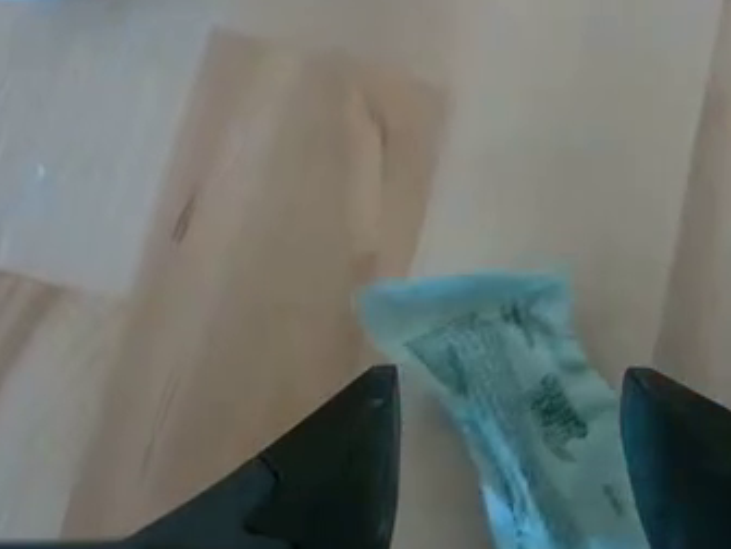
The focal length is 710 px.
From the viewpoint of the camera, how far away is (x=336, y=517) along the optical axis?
0.226ft

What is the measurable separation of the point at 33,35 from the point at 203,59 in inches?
1.09

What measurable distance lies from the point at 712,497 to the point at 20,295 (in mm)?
105

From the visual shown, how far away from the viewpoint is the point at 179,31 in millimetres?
122

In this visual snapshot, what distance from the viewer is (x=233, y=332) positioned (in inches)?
4.59

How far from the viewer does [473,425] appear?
0.11 m

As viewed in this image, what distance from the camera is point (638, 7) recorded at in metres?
0.12

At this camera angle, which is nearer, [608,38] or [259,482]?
[259,482]

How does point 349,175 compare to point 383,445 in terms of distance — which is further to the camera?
point 349,175

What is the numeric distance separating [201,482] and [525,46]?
90mm

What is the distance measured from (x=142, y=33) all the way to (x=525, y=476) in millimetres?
96

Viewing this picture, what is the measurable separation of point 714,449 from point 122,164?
0.321ft

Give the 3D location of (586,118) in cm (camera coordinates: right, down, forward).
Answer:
(3.9, -2.7, 11.9)

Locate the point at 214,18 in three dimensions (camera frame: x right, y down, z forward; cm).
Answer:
(-2.5, -4.3, 12.2)

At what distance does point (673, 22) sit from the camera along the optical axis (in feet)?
0.40

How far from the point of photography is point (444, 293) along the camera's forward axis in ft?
0.37

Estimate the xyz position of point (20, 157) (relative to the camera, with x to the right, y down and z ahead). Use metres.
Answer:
(-0.055, -0.019, 0.120)

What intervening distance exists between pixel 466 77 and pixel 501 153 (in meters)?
0.01

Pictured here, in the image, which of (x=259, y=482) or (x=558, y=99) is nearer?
(x=259, y=482)

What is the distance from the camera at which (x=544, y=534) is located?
106mm

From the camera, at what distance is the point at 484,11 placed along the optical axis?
121 millimetres
